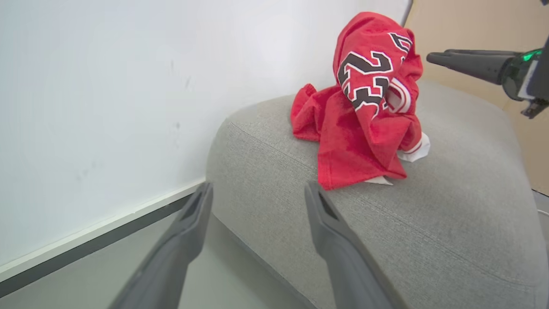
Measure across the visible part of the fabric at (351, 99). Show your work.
Physical size: about 19.0 cm
Edges: (290, 109), (418, 90)
Size in pixels = sqrt((418 - 290)^2 + (109 - 90)^2) = 129 px
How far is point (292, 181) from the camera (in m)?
0.357
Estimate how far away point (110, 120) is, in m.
0.422
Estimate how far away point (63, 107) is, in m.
0.358
